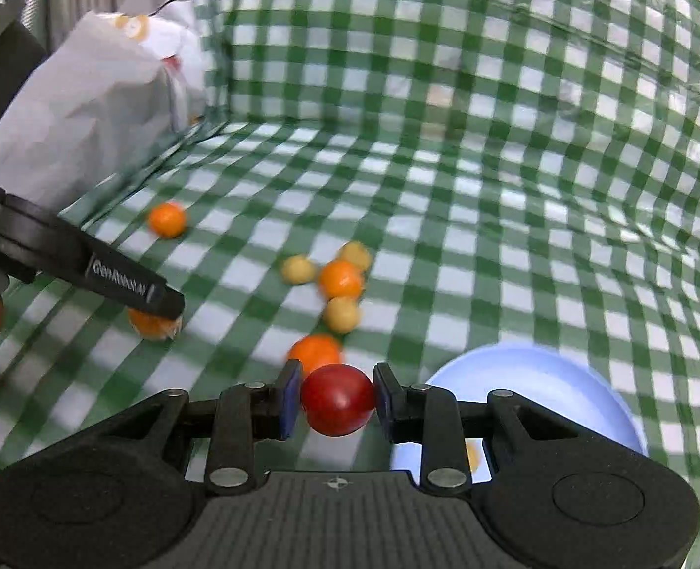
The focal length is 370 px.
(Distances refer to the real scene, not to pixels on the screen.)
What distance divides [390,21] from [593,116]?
321mm

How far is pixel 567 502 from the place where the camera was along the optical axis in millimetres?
45

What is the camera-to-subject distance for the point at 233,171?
0.43 m

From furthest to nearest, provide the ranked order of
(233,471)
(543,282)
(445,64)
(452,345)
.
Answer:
(445,64)
(543,282)
(452,345)
(233,471)

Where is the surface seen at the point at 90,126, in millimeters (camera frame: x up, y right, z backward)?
(186, -303, -326)

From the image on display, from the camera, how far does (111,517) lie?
3.9 centimetres

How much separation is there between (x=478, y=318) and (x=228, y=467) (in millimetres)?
284

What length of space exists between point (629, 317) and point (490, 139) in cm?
31.2

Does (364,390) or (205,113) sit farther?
(205,113)

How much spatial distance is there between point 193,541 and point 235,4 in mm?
641

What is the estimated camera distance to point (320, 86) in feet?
1.63

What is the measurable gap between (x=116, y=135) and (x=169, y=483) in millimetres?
468

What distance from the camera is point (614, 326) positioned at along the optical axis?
0.31m

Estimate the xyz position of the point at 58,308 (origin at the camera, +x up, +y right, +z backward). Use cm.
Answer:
(-2.3, -26.7, -26.2)

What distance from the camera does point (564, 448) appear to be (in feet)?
0.20

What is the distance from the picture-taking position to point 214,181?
1.368ft

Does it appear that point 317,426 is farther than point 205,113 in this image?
No

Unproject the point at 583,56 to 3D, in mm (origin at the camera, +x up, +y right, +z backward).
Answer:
(322, 336, -373)

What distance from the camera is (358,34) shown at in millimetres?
440

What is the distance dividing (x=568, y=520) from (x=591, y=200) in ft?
1.87

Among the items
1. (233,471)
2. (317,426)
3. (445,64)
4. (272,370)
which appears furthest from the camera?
(445,64)

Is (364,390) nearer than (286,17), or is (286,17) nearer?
(364,390)

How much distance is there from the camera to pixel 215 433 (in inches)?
2.78
